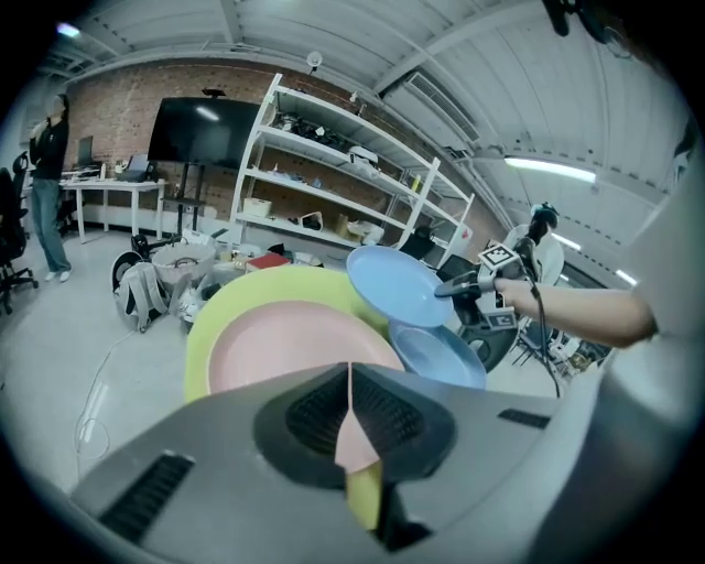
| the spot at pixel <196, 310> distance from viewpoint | 0.76 m |
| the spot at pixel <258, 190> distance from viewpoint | 1.75 m |
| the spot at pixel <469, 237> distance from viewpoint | 2.56 m |
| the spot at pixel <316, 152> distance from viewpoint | 1.46 m |
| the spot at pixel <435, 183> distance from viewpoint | 2.16 m |
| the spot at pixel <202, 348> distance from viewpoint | 0.16 m |
